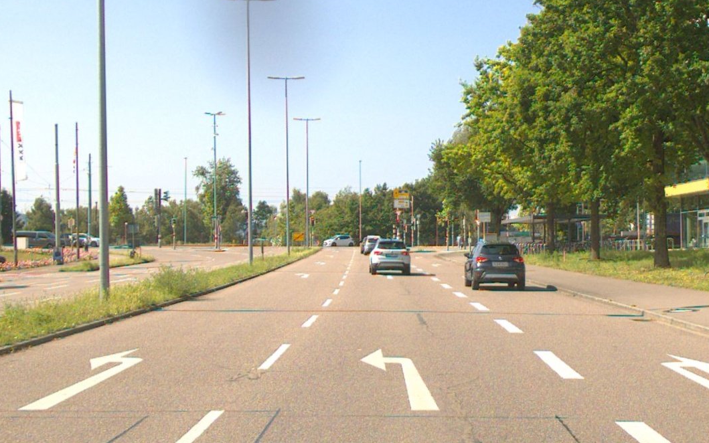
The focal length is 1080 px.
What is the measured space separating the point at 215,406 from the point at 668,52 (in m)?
28.1

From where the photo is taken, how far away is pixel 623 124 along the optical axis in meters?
41.2

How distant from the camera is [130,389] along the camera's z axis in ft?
36.0

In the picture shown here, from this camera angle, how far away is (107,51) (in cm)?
2354

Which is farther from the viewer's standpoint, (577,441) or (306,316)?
(306,316)

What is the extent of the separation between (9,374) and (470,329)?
7.95 metres

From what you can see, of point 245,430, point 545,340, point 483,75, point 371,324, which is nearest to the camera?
point 245,430

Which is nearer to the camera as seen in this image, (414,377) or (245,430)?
(245,430)

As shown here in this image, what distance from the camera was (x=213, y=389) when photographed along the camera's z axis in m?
10.9

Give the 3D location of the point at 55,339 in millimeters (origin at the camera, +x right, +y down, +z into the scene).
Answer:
(-4318, 1640, 16171)

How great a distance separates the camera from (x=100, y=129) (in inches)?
916

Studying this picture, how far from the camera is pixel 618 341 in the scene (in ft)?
53.2

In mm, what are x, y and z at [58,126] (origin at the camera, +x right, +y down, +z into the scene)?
(-21654, -6686, 82082)

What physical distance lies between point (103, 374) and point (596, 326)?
9.74 meters

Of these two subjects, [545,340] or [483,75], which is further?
[483,75]

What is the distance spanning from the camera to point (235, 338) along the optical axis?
16.2m

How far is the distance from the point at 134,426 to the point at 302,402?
1.74m

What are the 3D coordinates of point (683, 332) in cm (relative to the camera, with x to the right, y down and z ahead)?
(560, 181, 1798)

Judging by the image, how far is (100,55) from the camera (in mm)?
23371

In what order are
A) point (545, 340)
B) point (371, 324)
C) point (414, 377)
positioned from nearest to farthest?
point (414, 377), point (545, 340), point (371, 324)

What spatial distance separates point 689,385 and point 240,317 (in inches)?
430

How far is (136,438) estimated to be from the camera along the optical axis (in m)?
8.27

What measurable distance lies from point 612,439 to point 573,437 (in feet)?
1.01
